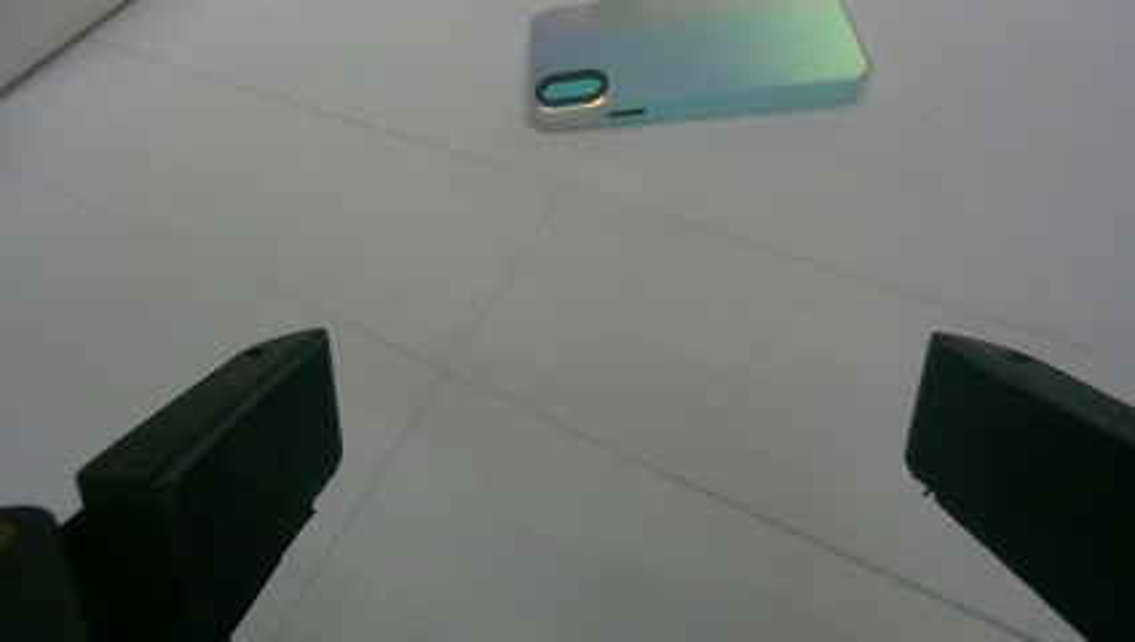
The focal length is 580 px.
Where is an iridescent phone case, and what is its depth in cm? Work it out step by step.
Pixel: (641, 60)
Edges: (531, 70), (857, 39)
Apparent size = √((857 - 531)² + (70 - 39)²) = 327 px
True size ≈ 14.7 cm
Depth = focal length · true size / apparent size = 580 · 14.7 / 327 = 26.1 cm
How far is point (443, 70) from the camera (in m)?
0.292
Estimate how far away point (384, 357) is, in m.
0.213
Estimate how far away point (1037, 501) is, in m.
0.072
